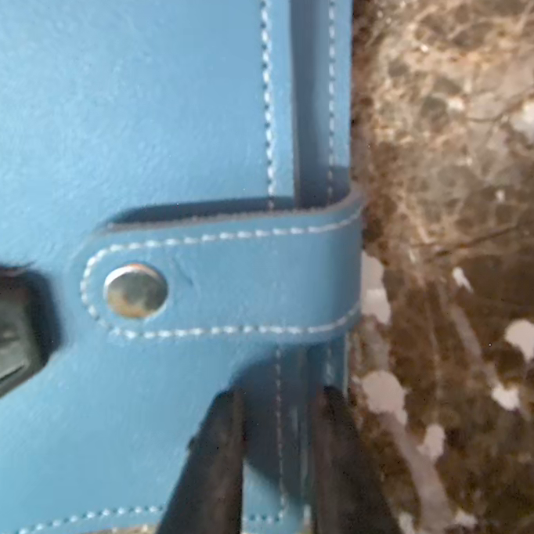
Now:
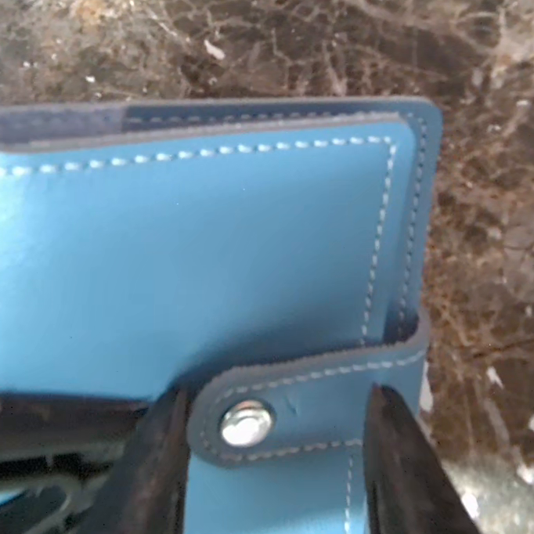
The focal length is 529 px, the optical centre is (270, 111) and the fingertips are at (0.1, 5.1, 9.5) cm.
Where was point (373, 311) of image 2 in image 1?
[276, 164]
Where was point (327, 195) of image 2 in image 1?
[193, 4]
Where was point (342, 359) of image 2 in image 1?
[243, 223]
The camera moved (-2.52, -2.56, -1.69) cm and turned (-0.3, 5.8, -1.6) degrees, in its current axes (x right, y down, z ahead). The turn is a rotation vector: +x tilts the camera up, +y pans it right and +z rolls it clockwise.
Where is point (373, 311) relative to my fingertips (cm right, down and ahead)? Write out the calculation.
In image 1: (276, 164)
Lens distortion: small
With the camera's turn undone = (276, 164) rotated by (0.3, -5.8, 1.6) degrees = (221, 161)
Shift in x = 221 − 373 = -152 px
Pixels from centre = 221 − 270 = -49 px
Depth = (focal length × move right − pixels from centre × move ahead) ÷ shift = (529 × (-2.52) − (-49) × (-1.69)) ÷ (-152) = (-1333.08 − 82.81) ÷ (-152) = -1415.89 ÷ (-152) = 9.3 cm
Right of the camera ≈ 1.8 cm
Down from the camera ≈ 3.3 cm
Offset = (right, down, depth) − fingertips = (1.8, 3.3, 9.3) − (0.1, 5.1, 9.5) = (1.7, -1.8, -0.2) cm
Between the fingers? maybe
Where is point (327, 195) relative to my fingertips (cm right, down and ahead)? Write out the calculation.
In image 1: (193, 4)
Lens distortion: small
With the camera's turn undone = (193, 4) rotated by (0.3, -5.8, 1.6) degrees = (140, -4)
Shift in y = -4 − 195 = -199 px
Pixels from centre = -4 − 111 = -115 px
Depth = (focal length × move down − pixels from centre × move ahead) ÷ shift = (529 × (-2.56) − (-115) × (-1.69)) ÷ (-199) = (-1354.24 − 194.35) ÷ (-199) = -1548.59 ÷ (-199) = 7.8 cm
Right of the camera = (x − centre x) × depth ÷ focal length = (327 − 270) × 7.8 ÷ 529 = 0.8 cm
Down from the camera = (y − centre y) × depth ÷ focal length = (195 − 111) × 7.8 ÷ 529 = 1.2 cm
Offset = (right, down, depth) − fingertips = (0.8, 1.2, 7.8) − (0.1, 5.1, 9.5) = (0.7, -3.9, -1.7) cm
Between the fingers? no
